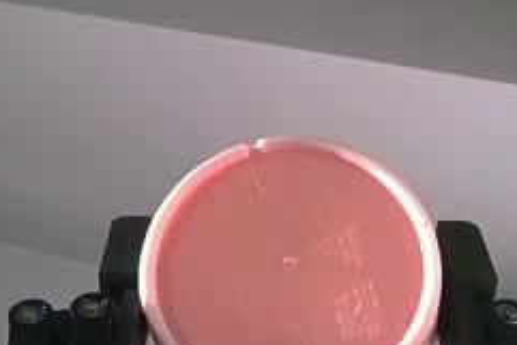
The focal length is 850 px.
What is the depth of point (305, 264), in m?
0.152
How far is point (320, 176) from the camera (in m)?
0.163
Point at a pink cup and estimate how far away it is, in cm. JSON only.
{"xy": [290, 262], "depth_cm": 15.3}
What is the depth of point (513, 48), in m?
0.709
